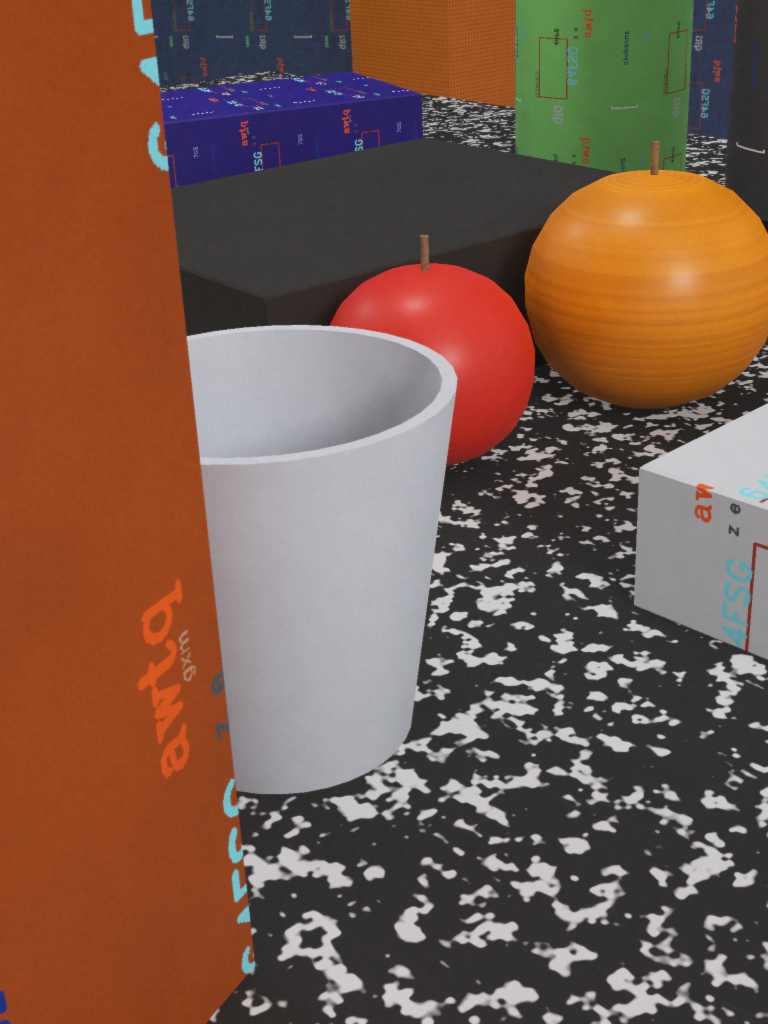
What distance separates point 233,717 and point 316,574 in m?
0.039

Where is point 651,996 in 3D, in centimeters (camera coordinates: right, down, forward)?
(4.4, 8.0, 23.1)

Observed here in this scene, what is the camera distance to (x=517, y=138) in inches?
28.89

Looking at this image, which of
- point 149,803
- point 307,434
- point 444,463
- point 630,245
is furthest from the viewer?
point 630,245

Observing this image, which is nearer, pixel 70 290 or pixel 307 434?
pixel 70 290

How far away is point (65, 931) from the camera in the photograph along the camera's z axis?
190 millimetres

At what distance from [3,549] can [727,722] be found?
185mm

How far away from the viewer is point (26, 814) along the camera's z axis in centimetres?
17.9

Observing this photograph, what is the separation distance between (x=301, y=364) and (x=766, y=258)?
19.2 cm

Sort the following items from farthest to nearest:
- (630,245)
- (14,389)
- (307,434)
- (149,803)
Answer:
(630,245) → (307,434) → (149,803) → (14,389)

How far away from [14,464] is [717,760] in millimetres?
177

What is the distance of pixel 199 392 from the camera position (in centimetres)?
30.7

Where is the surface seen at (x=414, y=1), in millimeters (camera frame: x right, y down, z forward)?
(70, -1167, 3186)

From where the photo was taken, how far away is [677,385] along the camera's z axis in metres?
0.438

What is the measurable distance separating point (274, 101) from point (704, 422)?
0.324m

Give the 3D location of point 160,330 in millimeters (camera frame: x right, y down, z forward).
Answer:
(-30, -24, 186)

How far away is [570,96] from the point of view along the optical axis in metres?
0.691

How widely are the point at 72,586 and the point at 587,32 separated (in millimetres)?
569

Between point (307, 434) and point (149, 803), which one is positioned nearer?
point (149, 803)

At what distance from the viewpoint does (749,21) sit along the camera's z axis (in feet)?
1.674

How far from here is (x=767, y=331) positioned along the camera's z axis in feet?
1.470

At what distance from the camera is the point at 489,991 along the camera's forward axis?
0.234 meters
